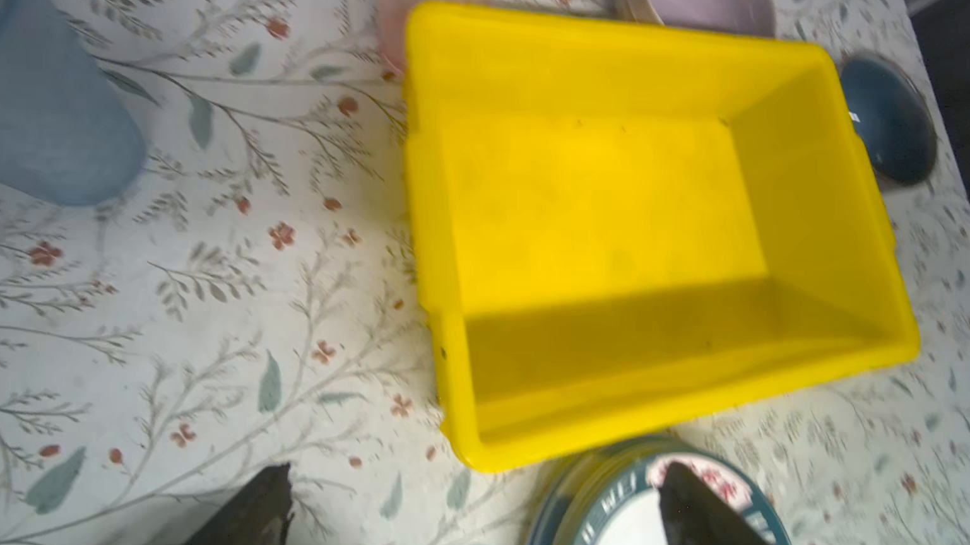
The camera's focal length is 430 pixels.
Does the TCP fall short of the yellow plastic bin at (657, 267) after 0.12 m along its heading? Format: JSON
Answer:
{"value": true}
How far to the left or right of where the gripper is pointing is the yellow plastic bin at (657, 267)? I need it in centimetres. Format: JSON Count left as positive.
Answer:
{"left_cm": -16.9}
